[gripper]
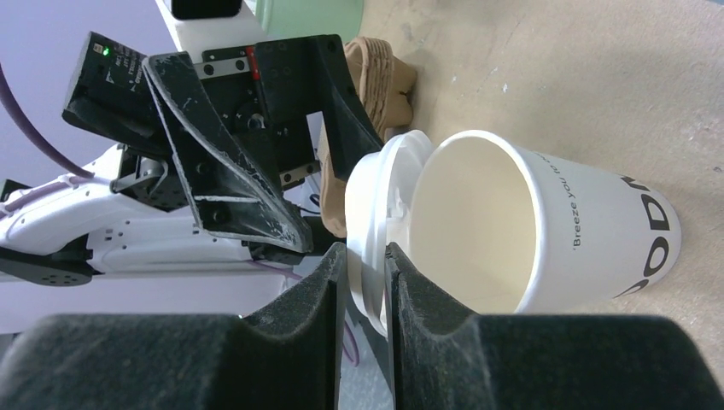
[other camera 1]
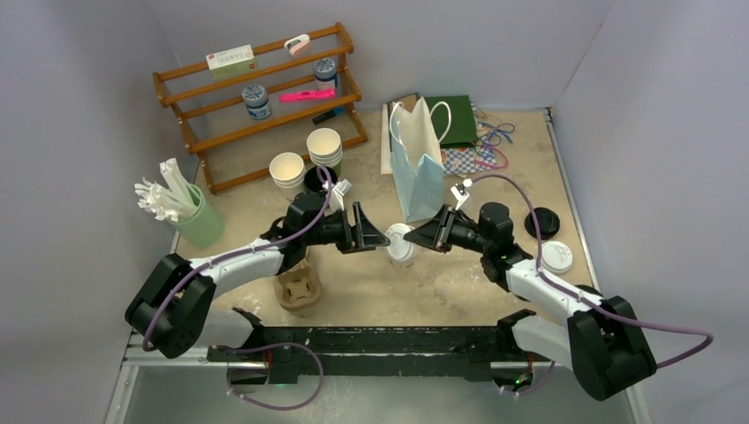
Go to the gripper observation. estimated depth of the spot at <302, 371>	5.7 cm
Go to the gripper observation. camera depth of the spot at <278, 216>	18.3 cm
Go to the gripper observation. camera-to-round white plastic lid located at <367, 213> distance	14.2 cm
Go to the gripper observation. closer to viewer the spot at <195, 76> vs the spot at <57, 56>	The spot at <195, 76>
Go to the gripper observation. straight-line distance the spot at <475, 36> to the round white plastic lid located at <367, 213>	25.4 cm
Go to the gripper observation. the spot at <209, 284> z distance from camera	88.8 cm
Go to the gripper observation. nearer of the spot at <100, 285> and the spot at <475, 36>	The spot at <475, 36>
